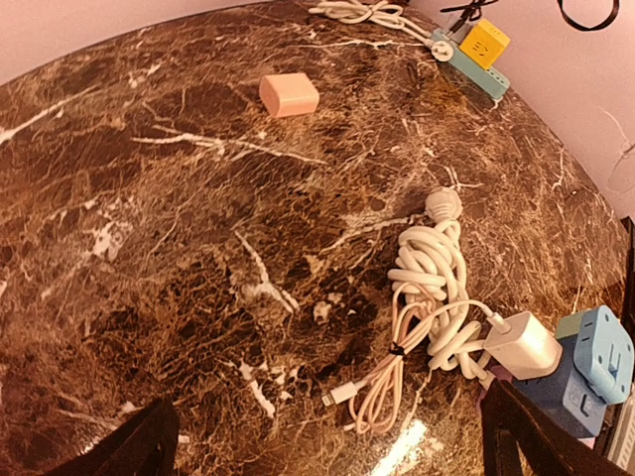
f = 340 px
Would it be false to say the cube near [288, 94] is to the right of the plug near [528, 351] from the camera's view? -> Yes
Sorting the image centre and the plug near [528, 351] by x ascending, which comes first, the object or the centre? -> The centre
